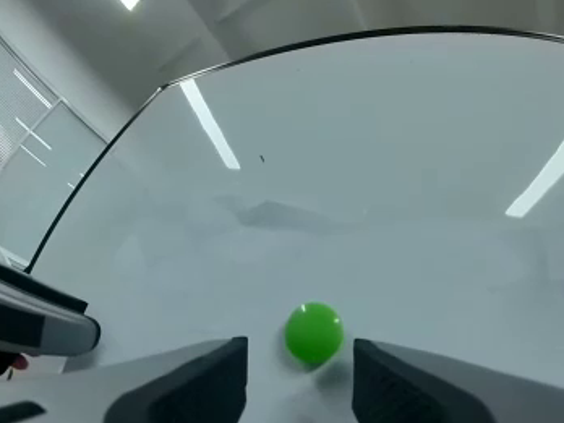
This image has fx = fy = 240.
Question: Depth to the magnet, please. Give it in metres. Number only.
Answer: 0.110

Question: The magnet less wide than 0.05 metres?
Answer: Yes.

